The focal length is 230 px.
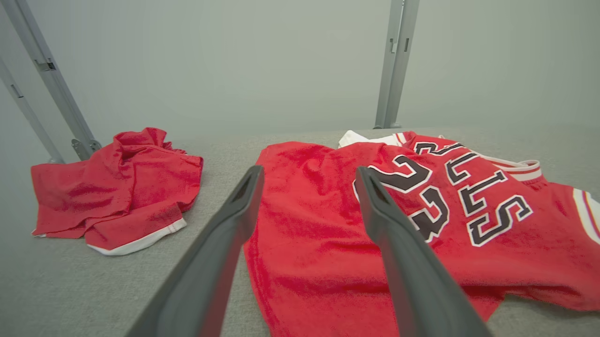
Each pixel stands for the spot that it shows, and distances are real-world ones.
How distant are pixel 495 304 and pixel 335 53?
25.08 inches

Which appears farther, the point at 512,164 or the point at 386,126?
the point at 386,126

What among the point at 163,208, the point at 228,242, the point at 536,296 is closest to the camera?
the point at 228,242

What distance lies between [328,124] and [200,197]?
0.547 metres

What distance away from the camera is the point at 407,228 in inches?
2.87

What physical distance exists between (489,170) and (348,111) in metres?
0.537

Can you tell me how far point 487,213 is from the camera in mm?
215

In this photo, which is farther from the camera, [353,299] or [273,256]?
[273,256]

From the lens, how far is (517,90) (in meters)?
0.709

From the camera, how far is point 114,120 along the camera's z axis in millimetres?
741

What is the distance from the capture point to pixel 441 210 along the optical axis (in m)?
0.220

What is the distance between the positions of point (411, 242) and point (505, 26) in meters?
0.871

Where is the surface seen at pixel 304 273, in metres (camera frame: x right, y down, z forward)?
(0.005, 0.096, 0.195)

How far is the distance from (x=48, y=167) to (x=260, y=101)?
1.715 ft

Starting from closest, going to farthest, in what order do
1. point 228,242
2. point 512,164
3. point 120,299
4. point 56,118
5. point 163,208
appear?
1. point 228,242
2. point 120,299
3. point 163,208
4. point 512,164
5. point 56,118

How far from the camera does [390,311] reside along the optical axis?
177 millimetres

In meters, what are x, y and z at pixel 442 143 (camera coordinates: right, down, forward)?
(0.173, -0.022, 0.274)

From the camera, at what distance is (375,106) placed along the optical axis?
73.7cm

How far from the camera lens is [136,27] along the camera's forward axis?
599 mm

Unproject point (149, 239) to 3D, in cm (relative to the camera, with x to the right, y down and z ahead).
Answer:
(-15.8, 8.2, 23.6)

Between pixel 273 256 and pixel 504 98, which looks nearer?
pixel 273 256

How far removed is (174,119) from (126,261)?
2.029 feet

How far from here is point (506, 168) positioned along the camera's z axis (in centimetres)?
26.1
